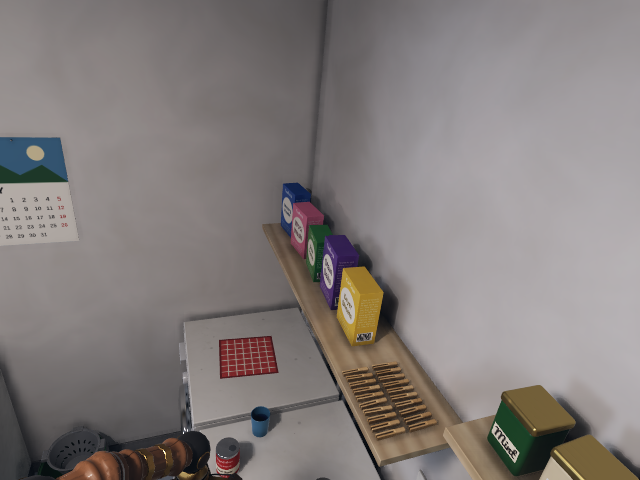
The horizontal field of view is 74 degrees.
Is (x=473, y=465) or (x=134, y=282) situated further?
(x=134, y=282)

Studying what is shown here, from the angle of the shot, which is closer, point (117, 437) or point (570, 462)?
point (570, 462)

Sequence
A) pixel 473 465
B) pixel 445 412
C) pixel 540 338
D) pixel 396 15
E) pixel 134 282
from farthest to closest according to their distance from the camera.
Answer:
pixel 134 282
pixel 396 15
pixel 445 412
pixel 540 338
pixel 473 465

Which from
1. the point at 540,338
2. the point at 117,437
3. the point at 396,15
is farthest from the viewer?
the point at 117,437

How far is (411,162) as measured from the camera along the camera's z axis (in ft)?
3.757

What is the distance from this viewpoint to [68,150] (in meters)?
1.560

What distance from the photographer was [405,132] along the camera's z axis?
116.3cm

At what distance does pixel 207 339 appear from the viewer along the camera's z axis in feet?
6.314

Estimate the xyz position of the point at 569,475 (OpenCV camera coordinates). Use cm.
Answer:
(33.2, 31.3, 56.3)

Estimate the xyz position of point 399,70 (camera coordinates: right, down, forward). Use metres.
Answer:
(0.219, -0.468, 1.170)

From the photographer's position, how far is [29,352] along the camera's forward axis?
187.0 centimetres

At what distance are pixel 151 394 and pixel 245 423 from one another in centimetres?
89.6

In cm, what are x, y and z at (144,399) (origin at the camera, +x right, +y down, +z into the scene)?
(-90.9, 82.6, 219.4)

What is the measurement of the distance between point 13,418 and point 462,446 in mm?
2115

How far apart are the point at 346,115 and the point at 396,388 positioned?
94.8 centimetres

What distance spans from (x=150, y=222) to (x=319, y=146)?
0.784m

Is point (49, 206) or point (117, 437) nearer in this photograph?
point (49, 206)

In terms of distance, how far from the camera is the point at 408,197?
1.172 meters

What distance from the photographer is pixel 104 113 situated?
154.4 cm

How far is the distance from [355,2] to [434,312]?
1.032 m

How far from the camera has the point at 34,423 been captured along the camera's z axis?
2.044m

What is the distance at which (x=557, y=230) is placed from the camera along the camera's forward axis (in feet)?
2.385

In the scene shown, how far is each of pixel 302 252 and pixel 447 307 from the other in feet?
2.383
